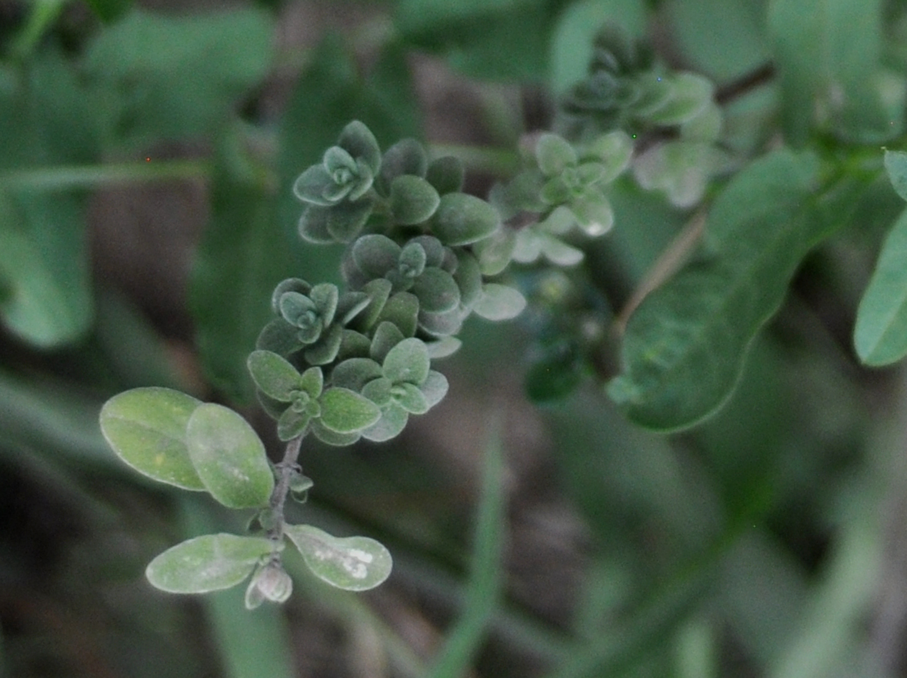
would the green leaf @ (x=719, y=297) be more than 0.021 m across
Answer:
no
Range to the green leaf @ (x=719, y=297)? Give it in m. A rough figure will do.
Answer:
~0.17 m
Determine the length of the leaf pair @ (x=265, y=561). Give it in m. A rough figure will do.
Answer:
~0.02 m
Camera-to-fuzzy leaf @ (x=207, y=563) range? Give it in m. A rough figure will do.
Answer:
~0.13 m
